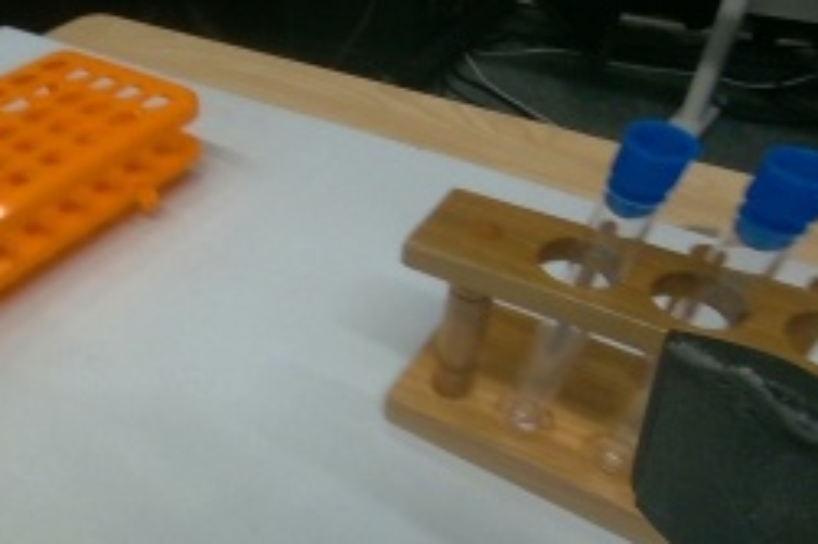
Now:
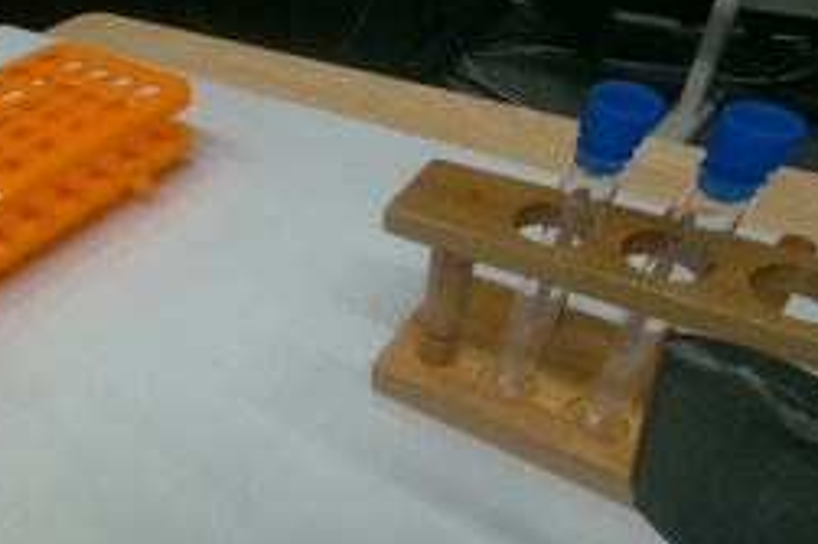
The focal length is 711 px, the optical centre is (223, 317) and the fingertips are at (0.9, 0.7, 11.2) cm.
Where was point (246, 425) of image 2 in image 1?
[254, 453]
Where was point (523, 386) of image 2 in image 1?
[540, 421]
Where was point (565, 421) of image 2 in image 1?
[584, 458]
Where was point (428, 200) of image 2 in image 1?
[448, 234]
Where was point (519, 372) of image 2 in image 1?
[537, 407]
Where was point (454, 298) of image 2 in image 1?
[472, 330]
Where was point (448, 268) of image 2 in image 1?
[466, 302]
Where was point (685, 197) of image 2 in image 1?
[720, 239]
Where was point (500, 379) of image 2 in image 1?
[516, 413]
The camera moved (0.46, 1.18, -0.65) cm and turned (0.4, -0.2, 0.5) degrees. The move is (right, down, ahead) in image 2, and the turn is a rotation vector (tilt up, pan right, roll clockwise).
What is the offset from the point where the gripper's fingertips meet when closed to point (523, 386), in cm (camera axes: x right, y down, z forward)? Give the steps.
Same point in image 1: (540, 421)
Lens distortion: small
Corrected for the turn = (540, 421) rotated by (-0.4, 0.2, -0.5) degrees = (544, 423)
Disparity in y = 423 − 386 = 37 px
Pixels from centre = 423 − 317 = 106 px
Depth = (focal length × move down − pixels from centre × move ahead) ÷ disparity = (711 × 1.18 − 106 × (-0.65)) ÷ 37 = (838.98 − (-68.9)) ÷ 37 = 907.88 ÷ 37 = 24.5 cm
Right of the camera = (x − centre x) × depth ÷ focal length = (523 − 223) × 24.5 ÷ 711 = 10.3 cm
Down from the camera = (y − centre y) × depth ÷ focal length = (386 − 317) × 24.5 ÷ 711 = 2.4 cm
Offset = (right, down, depth) − fingertips = (10.3, 2.4, 24.5) − (0.9, 0.7, 11.2) = (9.4, 1.7, 13.3) cm
Between the fingers? no
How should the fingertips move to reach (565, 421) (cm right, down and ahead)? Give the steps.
Same point in image 1: (584, 458)
Lens distortion: small
Corrected for the turn = (584, 458) rotated by (-0.4, 0.2, -0.5) degrees = (589, 460)
Disparity in y = 460 − 421 = 39 px
Pixels from centre = 460 − 317 = 143 px
Depth = (focal length × move down − pixels from centre × move ahead) ÷ disparity = (711 × 1.18 − 143 × (-0.65)) ÷ 39 = (838.98 − (-92.95)) ÷ 39 = 931.93 ÷ 39 = 23.9 cm
Right of the camera = (x − centre x) × depth ÷ focal length = (565 − 223) × 23.9 ÷ 711 = 11.5 cm
Down from the camera = (y − centre y) × depth ÷ focal length = (421 − 317) × 23.9 ÷ 711 = 3.5 cm
Offset = (right, down, depth) − fingertips = (11.5, 3.5, 23.9) − (0.9, 0.7, 11.2) = (10.6, 2.8, 12.7) cm
Between the fingers? no
